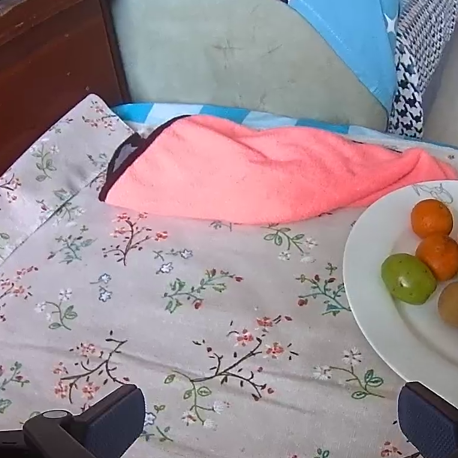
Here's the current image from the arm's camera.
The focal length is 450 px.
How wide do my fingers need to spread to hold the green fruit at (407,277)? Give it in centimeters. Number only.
3.6

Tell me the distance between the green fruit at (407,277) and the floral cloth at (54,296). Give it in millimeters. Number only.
244

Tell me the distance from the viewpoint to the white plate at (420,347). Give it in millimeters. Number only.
253

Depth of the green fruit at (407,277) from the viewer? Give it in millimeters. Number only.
265

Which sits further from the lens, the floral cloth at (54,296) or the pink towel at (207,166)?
pink towel

